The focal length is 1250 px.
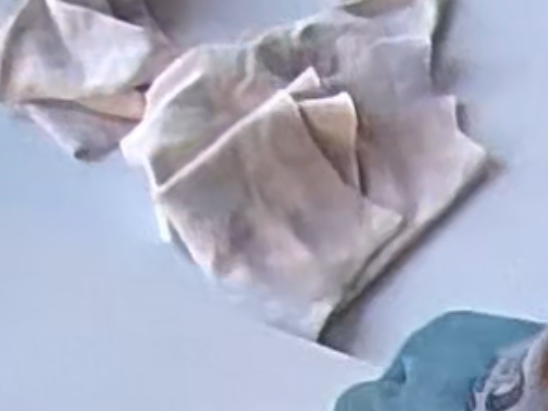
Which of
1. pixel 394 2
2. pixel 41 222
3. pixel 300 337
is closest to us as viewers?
pixel 300 337

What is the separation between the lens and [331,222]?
583 mm

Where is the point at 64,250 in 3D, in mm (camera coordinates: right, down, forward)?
(-99, 21, 599)

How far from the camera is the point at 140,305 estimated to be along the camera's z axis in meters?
0.578

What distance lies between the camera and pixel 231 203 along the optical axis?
58.5 centimetres

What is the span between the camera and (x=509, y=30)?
0.669 meters

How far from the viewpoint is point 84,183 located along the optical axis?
620 mm

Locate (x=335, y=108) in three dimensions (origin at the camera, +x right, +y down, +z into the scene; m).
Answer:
(0.029, -0.046, 0.593)

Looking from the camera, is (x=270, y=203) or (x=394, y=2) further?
(x=394, y=2)

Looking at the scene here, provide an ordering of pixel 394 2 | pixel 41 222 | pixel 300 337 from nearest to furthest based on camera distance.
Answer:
pixel 300 337
pixel 41 222
pixel 394 2

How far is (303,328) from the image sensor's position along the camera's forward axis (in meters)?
0.554

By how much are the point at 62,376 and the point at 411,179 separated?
7.52 inches

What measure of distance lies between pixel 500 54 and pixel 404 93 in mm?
64

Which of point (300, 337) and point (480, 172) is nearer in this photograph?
point (300, 337)

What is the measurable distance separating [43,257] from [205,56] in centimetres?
12.4

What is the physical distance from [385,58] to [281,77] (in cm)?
5.7

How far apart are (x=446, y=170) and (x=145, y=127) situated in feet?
0.487

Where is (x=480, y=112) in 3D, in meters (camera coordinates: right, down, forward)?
(0.106, -0.048, 0.640)

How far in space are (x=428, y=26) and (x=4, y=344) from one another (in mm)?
270

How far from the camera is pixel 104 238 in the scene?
602mm

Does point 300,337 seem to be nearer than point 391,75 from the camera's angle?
Yes

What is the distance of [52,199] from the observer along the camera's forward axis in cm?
61.6

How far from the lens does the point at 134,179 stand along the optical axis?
2.007 ft
